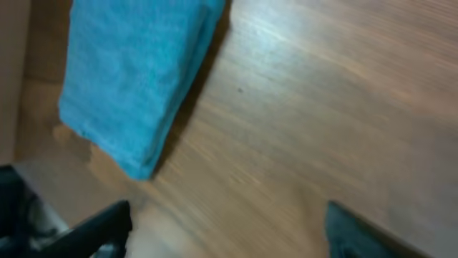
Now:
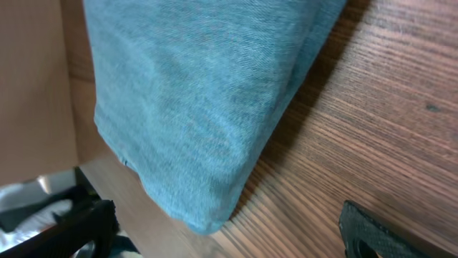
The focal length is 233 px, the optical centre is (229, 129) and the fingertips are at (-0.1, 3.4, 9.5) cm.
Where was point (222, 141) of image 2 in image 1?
[153, 105]
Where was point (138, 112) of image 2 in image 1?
[100, 95]
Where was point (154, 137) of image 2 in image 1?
[111, 109]
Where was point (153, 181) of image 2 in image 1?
[107, 136]
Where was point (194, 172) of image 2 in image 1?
[135, 125]
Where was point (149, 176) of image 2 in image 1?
[104, 134]
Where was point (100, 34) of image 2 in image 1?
[80, 45]
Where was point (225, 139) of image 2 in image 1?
[154, 104]
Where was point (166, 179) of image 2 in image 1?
[117, 132]
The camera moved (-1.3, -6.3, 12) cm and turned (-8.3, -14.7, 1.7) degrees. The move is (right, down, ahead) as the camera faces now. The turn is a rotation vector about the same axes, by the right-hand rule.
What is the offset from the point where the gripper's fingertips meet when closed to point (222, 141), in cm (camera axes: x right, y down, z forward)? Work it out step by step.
Same point in image 1: (153, 105)
Lens distortion: small
Without the rotation = (153, 105) rotated by (8.3, 14.7, -1.7) degrees = (213, 73)
Parallax in y = 73 - 141 = -68 px
Pixels from centre = 73 - 129 = -56 px
Depth = (focal length * move down - pixels from centre * move ahead) / parallax = (233 * (-6.3) - (-56) * 12) / (-68) = (-1467.9 - (-672)) / (-68) = -795.9 / (-68) = 11.7 cm
Right of the camera = (x - centre x) * depth / focal length = (222 - 229) * 11.7 / 233 = -0.4 cm
Down from the camera = (y - centre y) * depth / focal length = (141 - 129) * 11.7 / 233 = 0.6 cm
From the fingertips = (right, down, depth) - fingertips = (-0.4, 0.6, 11.7) - (-0.1, 3.4, 9.5) = (-0.3, -2.8, 2.2) cm
Between the fingers? no
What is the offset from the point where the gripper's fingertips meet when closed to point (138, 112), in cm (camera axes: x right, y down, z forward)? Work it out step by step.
Same point in image 1: (100, 95)
Lens distortion: small
Without the rotation = (100, 95) rotated by (8.3, 14.7, -1.7) degrees = (166, 67)
Parallax in y = 67 - 112 = -45 px
Pixels from centre = 67 - 129 = -62 px
Depth = (focal length * move down - pixels from centre * move ahead) / parallax = (233 * (-6.3) - (-62) * 12) / (-45) = (-1467.9 - (-744)) / (-45) = -723.9 / (-45) = 16.1 cm
Right of the camera = (x - centre x) * depth / focal length = (138 - 229) * 16.1 / 233 = -6.3 cm
Down from the camera = (y - centre y) * depth / focal length = (112 - 129) * 16.1 / 233 = -1.2 cm
From the fingertips = (right, down, depth) - fingertips = (-6.3, -1.2, 16.1) - (-0.1, 3.4, 9.5) = (-6.2, -4.6, 6.6) cm
Between the fingers? no
